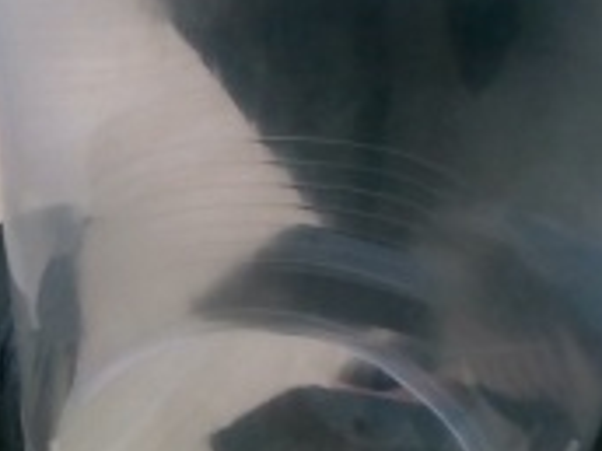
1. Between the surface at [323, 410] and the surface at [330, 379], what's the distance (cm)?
0.3
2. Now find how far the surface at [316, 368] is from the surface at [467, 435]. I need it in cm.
1.5
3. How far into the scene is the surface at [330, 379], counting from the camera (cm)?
6.6
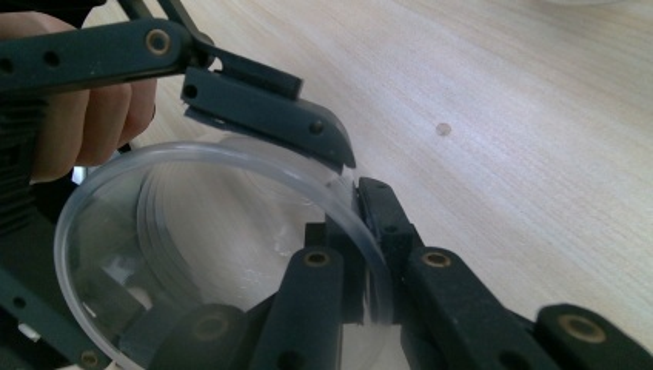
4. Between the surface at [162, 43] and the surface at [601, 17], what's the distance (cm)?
15.8
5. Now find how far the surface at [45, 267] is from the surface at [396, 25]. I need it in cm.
17.5
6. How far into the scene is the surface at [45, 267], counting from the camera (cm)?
8.4
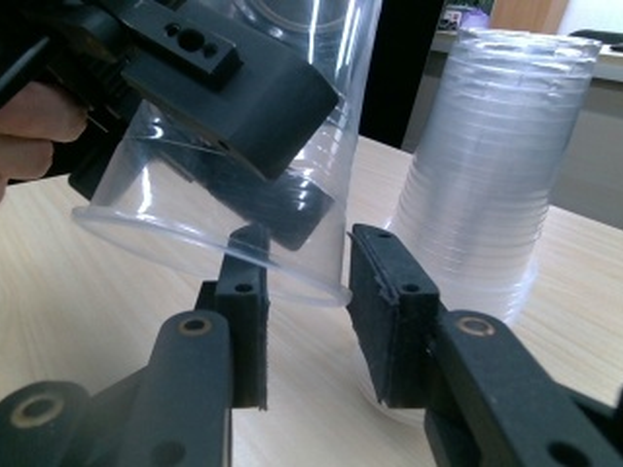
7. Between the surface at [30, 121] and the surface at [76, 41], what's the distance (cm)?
5.1
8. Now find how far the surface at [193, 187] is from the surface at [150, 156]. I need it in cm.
1.5
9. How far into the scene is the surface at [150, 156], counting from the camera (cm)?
10.9
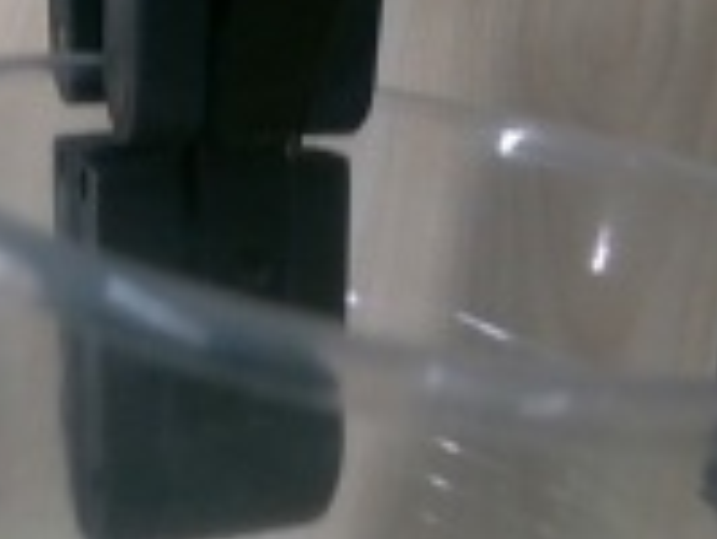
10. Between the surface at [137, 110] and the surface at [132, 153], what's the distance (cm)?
0.4
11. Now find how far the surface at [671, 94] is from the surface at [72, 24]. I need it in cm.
11.8
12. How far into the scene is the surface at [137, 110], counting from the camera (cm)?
8.1
